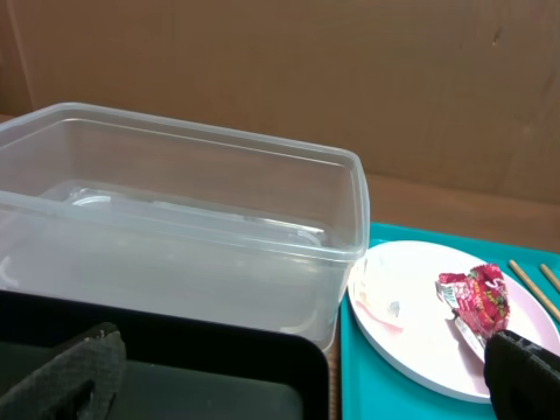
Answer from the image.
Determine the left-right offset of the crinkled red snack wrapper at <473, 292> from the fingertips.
15.0 centimeters to the right
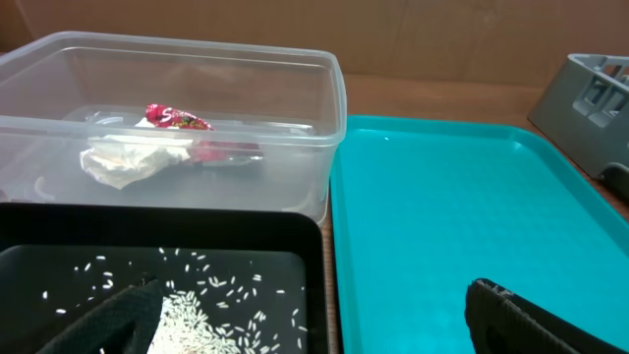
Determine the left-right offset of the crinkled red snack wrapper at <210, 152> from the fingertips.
8.1 centimeters to the left
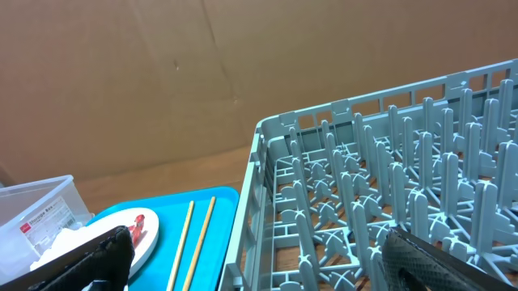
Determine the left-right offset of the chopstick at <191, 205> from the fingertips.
11.7 centimeters to the left
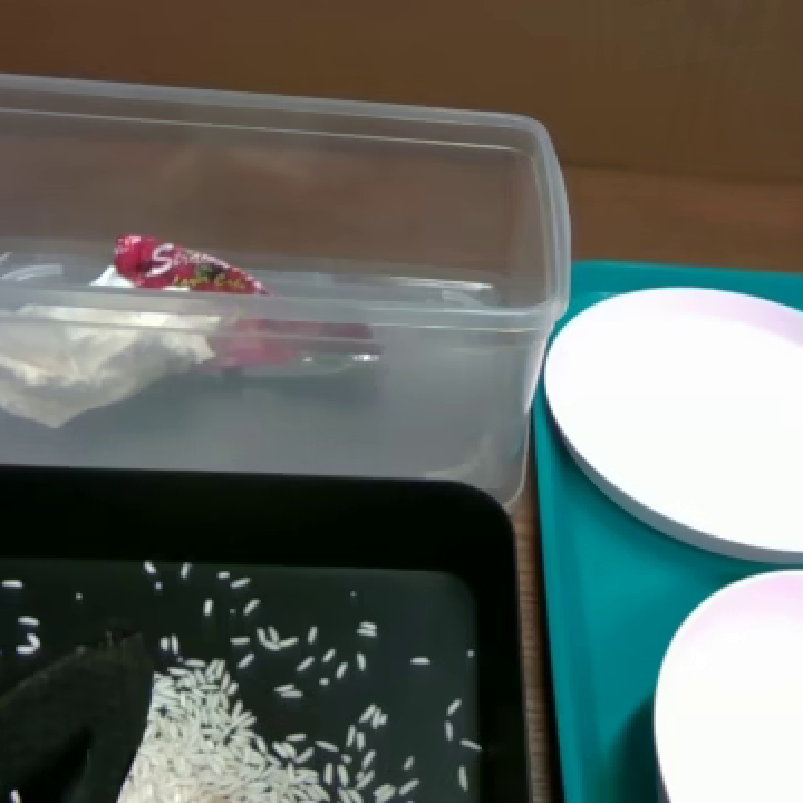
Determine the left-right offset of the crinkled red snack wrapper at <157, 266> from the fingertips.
15.9 centimeters to the left
